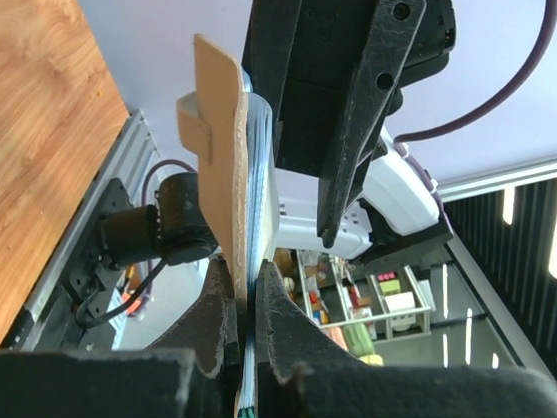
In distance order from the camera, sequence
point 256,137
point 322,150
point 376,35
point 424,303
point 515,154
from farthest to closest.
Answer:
point 424,303, point 515,154, point 322,150, point 376,35, point 256,137

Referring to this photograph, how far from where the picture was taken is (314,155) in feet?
0.763

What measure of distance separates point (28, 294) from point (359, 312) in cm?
432.5

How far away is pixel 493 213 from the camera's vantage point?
4373 mm

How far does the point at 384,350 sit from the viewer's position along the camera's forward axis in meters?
4.424

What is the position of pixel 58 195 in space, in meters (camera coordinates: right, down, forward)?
(-0.220, -0.014, 0.418)

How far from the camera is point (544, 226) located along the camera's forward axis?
3.734 meters

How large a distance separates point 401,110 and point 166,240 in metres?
0.492

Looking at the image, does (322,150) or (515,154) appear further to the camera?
(515,154)

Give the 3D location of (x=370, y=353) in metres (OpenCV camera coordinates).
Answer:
(0.873, 1.383, 4.153)

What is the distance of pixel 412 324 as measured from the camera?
14.525ft

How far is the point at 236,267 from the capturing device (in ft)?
0.396

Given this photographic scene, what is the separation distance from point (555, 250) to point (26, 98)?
4066 mm

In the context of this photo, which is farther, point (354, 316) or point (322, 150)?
point (354, 316)

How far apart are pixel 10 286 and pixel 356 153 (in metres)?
0.290

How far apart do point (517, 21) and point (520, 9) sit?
0.056ft

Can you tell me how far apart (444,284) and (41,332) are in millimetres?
4717

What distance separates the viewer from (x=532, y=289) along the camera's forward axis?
13.234 ft

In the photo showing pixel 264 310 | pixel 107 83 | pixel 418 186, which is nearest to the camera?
pixel 264 310

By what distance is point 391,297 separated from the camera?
4427 mm

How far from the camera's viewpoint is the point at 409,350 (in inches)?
172.84

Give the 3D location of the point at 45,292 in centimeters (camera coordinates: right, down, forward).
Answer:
(-20.6, 7.4, 36.7)

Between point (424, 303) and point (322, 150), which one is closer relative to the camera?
point (322, 150)
